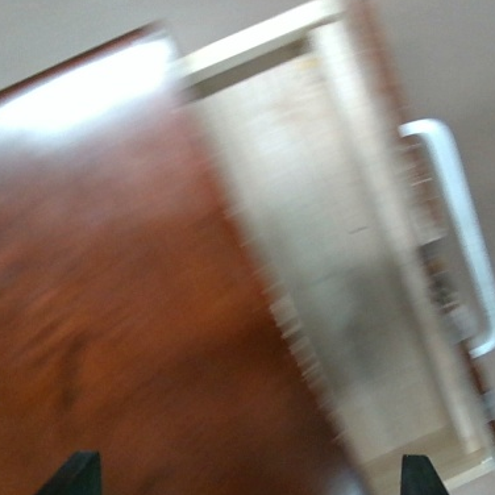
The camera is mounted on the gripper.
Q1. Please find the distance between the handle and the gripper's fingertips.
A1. 14.9 in.

